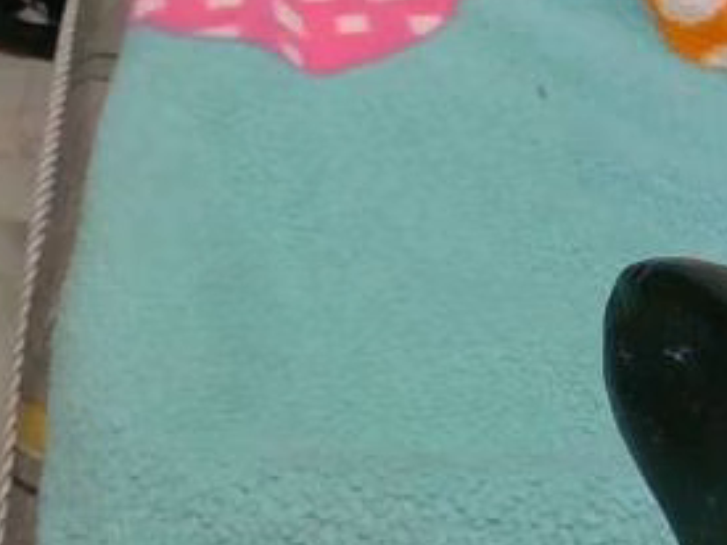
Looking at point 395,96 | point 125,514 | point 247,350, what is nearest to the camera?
point 125,514

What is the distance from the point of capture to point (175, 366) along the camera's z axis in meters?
0.222

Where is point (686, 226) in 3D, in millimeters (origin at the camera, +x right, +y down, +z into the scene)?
(75, -11, 268)

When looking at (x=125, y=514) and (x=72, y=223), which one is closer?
(x=125, y=514)

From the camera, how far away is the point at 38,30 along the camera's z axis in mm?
967

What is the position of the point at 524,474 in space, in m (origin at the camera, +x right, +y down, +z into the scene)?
(0.030, 0.038, 0.214)

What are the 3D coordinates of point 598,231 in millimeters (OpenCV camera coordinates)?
(54, -10, 265)

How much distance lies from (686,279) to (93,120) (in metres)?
0.239

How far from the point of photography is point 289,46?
0.306 m

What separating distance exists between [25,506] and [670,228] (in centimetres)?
16.1

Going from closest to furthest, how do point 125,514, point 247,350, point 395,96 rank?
1. point 125,514
2. point 247,350
3. point 395,96

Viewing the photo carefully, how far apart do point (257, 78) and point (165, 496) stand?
132 mm

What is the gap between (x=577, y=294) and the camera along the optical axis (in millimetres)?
250

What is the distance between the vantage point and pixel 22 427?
8.57 inches

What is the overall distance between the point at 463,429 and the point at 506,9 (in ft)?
0.523

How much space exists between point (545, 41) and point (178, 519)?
0.189 meters

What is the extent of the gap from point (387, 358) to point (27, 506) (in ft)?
0.260

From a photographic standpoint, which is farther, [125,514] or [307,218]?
[307,218]

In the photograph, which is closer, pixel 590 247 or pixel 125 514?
pixel 125 514

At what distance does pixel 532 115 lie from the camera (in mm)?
296

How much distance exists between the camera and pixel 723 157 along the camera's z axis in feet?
0.948

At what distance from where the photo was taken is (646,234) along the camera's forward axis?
26.6 centimetres

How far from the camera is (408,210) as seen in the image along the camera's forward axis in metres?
0.265
